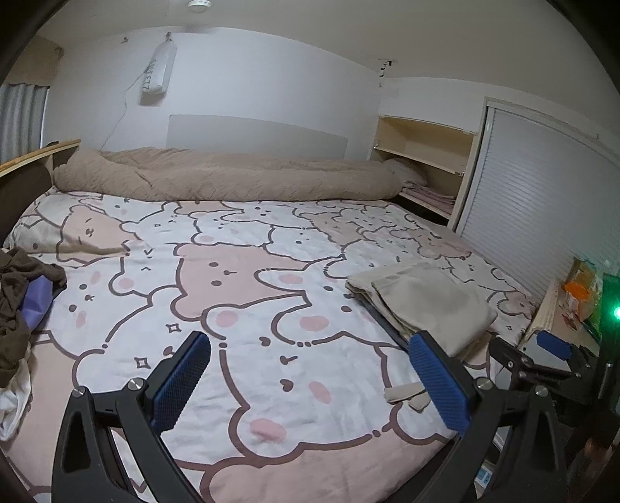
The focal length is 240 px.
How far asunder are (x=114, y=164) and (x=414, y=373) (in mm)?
1285

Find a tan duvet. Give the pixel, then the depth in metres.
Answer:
(232, 178), 1.010 metres

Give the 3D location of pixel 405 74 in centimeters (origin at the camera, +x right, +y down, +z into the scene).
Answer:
(65.3, -128.1, 111.3)

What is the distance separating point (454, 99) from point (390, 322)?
1.348 meters

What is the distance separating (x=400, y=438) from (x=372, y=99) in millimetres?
1867

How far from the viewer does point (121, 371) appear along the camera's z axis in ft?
0.886

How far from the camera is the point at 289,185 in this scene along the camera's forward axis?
114.4 cm

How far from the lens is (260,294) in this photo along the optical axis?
1.730ft

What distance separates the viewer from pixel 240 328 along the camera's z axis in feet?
1.394

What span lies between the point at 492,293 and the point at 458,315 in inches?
15.94

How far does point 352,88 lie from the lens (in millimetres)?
1278

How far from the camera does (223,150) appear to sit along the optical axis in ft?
3.804

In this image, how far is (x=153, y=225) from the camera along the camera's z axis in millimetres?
714

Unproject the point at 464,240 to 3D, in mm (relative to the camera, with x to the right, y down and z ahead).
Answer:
(841, -131, 1083)

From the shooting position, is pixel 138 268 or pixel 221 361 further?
pixel 138 268

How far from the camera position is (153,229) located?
68.7 centimetres

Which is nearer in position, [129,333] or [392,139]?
[129,333]
